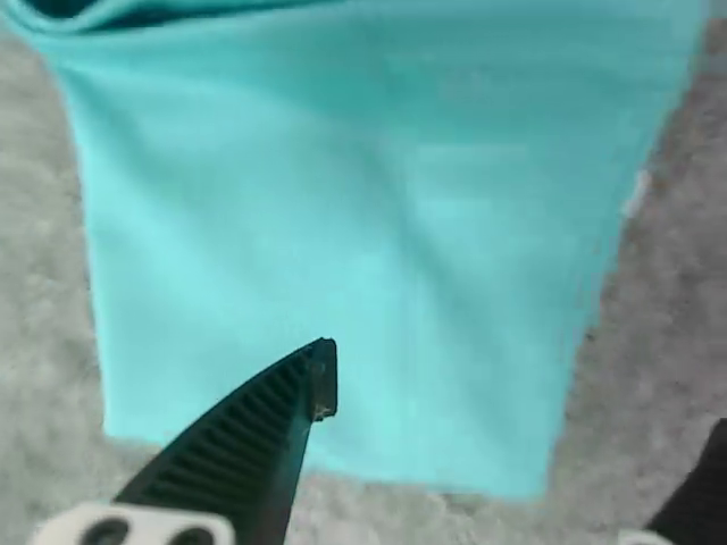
distance from camera to the surface at [592, 505]?
20.6 centimeters.
I'm trying to figure out if the surface at [166, 383] or the surface at [610, 219] is closer to the camera. Which?
The surface at [610, 219].
Report the depth value at the surface at [546, 244].
15.7 centimeters.
What's the range from the camera to the surface at [144, 128]?
15.0 centimeters.
Say which is nearer to the lens: the surface at [585, 234] or the surface at [233, 379].
The surface at [585, 234].
Distance between the surface at [546, 244] and the surface at [233, 379] please
11.5 centimeters.
distance from the surface at [592, 505] to the surface at [610, 219]?
12.1 centimeters.
How far apart are the surface at [166, 383] and the surface at [585, 234] in real space, point to point?
15.8 centimeters.
